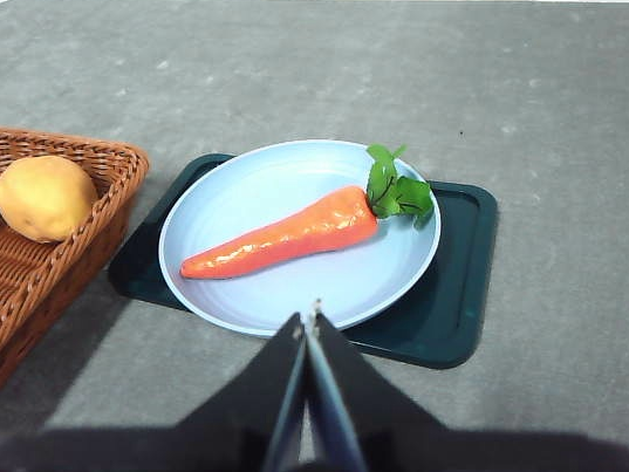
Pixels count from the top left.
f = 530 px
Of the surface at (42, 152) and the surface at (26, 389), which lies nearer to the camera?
surface at (26, 389)
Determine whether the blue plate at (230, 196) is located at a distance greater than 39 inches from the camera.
no
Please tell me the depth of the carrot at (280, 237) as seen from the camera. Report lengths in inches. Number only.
14.0
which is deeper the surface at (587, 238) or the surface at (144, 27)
surface at (144, 27)
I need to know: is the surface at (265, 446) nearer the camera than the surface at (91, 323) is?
yes
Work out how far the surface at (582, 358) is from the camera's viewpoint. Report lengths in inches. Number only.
12.2
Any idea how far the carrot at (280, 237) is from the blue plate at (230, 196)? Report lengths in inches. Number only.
3.3
